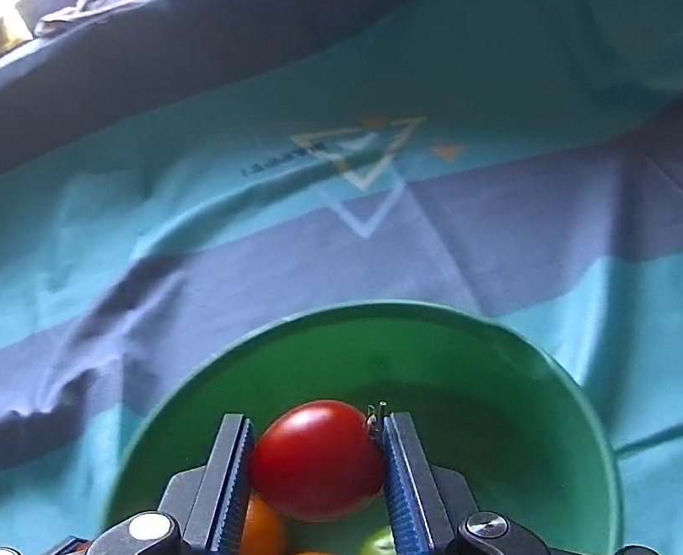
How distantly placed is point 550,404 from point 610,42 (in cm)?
41.9

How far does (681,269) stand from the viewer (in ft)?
1.042

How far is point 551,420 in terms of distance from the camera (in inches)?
7.74

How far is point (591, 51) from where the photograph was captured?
453mm

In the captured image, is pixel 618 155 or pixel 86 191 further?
pixel 86 191

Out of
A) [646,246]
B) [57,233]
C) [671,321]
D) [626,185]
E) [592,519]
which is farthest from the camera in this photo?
[57,233]

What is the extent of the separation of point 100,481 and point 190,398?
0.085 m

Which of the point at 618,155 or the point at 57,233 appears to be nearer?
the point at 618,155

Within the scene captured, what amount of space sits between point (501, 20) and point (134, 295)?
1.483ft

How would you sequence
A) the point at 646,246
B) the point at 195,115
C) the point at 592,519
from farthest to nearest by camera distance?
the point at 195,115, the point at 646,246, the point at 592,519

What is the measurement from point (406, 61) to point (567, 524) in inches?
19.06

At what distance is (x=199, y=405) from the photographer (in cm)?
23.9

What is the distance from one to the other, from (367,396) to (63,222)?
412mm

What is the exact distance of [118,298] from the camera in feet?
1.281

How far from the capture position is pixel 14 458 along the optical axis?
0.300 metres

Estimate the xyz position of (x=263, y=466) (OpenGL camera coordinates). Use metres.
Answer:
(-0.016, -0.040, -0.104)

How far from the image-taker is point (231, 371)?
0.246m

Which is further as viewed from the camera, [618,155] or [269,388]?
[618,155]

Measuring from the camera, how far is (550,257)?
0.347 metres

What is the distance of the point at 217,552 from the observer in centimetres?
7.1

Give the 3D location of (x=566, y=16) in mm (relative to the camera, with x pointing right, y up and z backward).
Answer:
(236, 273, -459)

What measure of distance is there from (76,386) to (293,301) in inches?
6.43

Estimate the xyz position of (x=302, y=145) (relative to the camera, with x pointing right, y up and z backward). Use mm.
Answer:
(-40, 136, -525)
